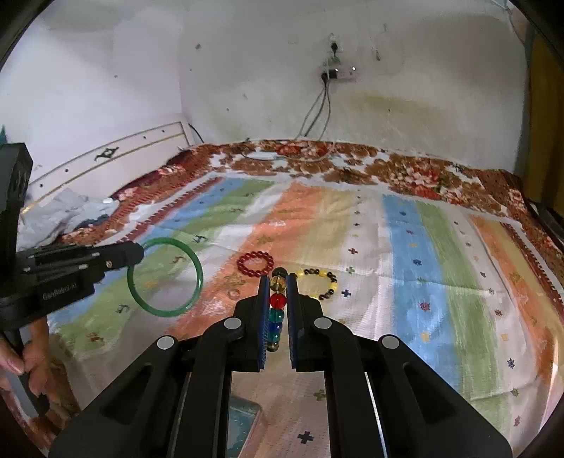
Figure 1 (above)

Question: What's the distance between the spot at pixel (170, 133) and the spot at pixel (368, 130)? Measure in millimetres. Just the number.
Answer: 1112

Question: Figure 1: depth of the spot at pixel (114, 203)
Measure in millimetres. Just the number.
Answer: 637

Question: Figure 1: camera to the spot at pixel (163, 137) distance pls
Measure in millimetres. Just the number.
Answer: 1045

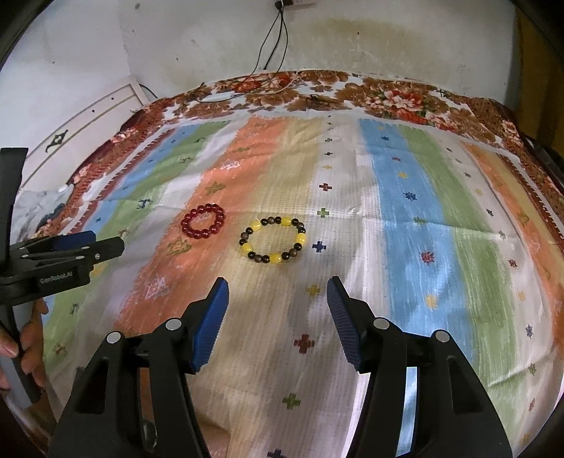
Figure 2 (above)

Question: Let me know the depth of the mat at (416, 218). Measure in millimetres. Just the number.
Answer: 266

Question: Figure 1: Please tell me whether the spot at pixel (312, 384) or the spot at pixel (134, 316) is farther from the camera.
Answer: spot at pixel (134, 316)

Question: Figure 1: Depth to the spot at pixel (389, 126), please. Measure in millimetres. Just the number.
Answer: 860

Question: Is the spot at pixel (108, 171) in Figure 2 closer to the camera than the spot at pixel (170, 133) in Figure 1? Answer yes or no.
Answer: yes

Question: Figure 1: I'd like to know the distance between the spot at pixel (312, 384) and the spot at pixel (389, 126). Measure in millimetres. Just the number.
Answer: 1058

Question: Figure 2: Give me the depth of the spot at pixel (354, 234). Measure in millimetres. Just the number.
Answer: 262

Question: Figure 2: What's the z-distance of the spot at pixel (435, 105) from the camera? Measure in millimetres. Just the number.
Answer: 560

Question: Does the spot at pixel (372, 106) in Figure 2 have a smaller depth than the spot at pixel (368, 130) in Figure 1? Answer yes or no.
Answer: yes

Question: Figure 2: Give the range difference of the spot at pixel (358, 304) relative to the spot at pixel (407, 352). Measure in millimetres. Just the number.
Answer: 28

